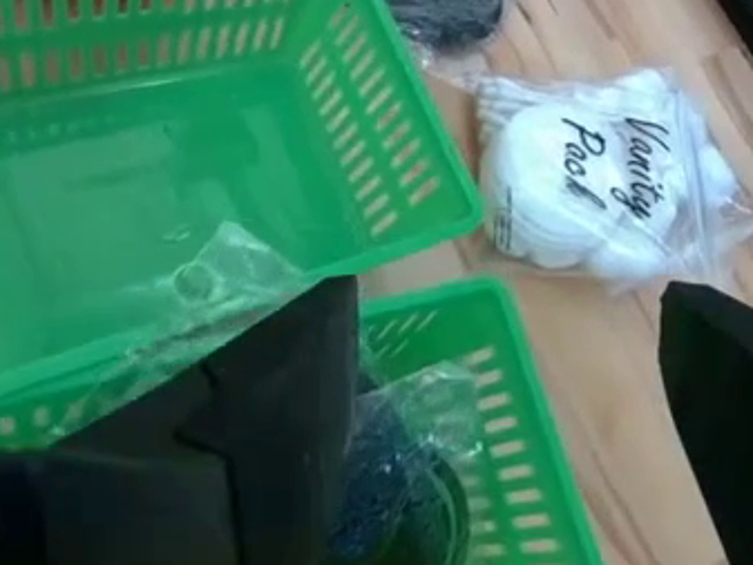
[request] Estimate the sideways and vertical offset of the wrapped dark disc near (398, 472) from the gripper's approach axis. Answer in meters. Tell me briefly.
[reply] Move the gripper 0.021 m left and 0.080 m down.
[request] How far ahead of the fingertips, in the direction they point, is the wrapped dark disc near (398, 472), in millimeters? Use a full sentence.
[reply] Measured along the approach axis, the fingertips are short of the wrapped dark disc near (398, 472) by 52 mm.
